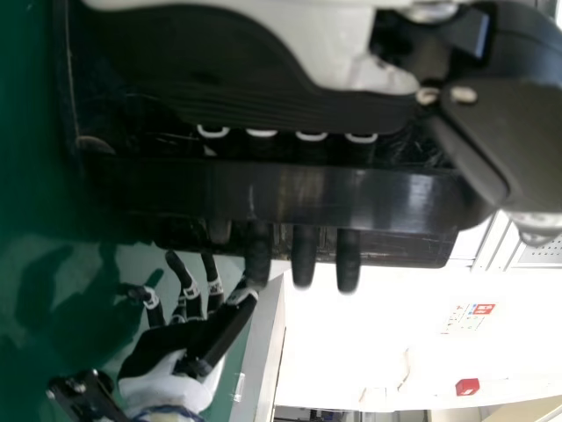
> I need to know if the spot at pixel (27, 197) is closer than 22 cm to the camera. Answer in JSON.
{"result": true}
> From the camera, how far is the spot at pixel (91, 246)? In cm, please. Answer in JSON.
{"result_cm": 18.8}
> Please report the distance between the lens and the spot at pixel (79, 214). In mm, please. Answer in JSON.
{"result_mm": 175}
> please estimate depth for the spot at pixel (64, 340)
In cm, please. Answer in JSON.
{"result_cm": 16.5}
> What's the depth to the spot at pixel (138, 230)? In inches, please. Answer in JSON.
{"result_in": 9.4}
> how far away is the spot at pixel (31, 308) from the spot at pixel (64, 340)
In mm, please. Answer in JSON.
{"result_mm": 35}
